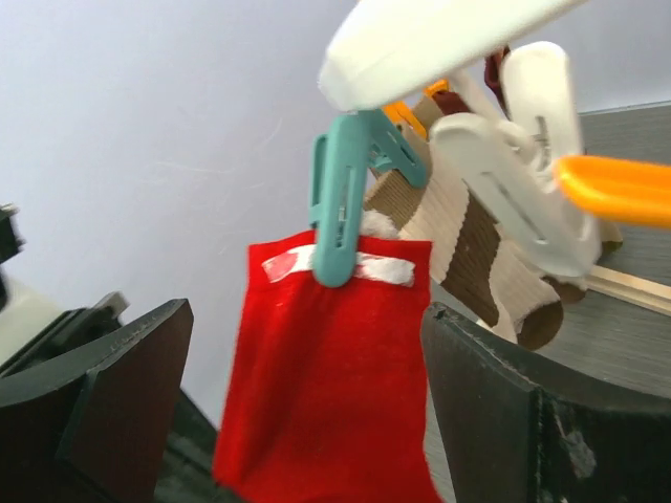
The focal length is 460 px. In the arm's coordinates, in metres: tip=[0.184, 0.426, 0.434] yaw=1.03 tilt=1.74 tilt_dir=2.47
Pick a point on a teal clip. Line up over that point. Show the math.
Teal clip: at (364, 141)
Where the gripper would land: (302, 312)
Gap right in the picture ≈ 0.043 m
Gap up in the picture ≈ 0.037 m
Picture right, in the arm's axes = (cos(yaw), sin(yaw)) = (cos(1.03), sin(1.03)) = (0.515, 0.857)
Picture up, in the arm's axes = (-sin(yaw), cos(yaw)) = (-0.857, 0.515)
Move = gap right * picture right + gap up * picture up = 0.043 * (0.515, 0.857) + 0.037 * (-0.857, 0.515) = (-0.010, 0.056) m
Target = tip + move = (0.184, 0.426) + (-0.010, 0.056) = (0.174, 0.482) m
Distance to move = sqrt((-0.010)^2 + 0.056^2) = 0.057 m
Lined up to begin with (within 0.02 m)? 0.057 >= 0.02, so no
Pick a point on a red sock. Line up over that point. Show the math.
Red sock: at (321, 435)
Where the gripper would land: (302, 312)
Gap right in the picture ≈ -0.022 m (measured parallel to the ground, though from here the point appears right of the landing spot)
Gap up in the picture ≈ -0.020 m
Picture right, in the arm's axes = (cos(yaw), sin(yaw)) = (cos(1.03), sin(1.03)) = (0.515, 0.857)
Picture up, in the arm's axes = (-sin(yaw), cos(yaw)) = (-0.857, 0.515)
Move = gap right * picture right + gap up * picture up = -0.022 * (0.515, 0.857) + (-0.020) * (-0.857, 0.515) = (0.006, -0.029) m
Target = tip + move = (0.184, 0.426) + (0.006, -0.029) = (0.190, 0.397) m
Distance to move = sqrt(0.006^2 + (-0.029)^2) = 0.030 m
Lined up to begin with (within 0.02 m)? 0.030 >= 0.02, so no
